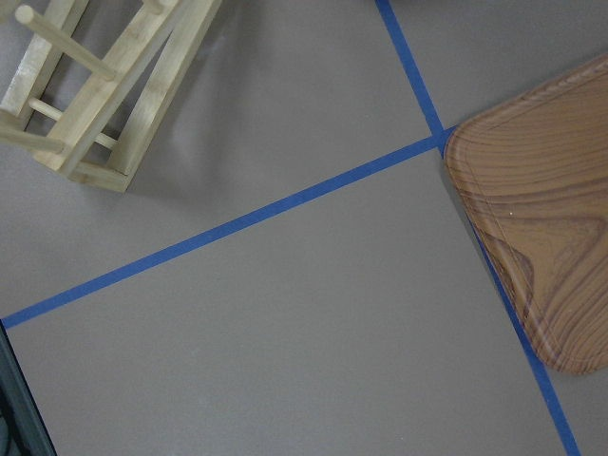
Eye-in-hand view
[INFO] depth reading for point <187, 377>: 36.5cm.
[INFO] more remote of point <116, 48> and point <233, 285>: Point <233, 285>.
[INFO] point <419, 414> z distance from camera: 35.3cm.
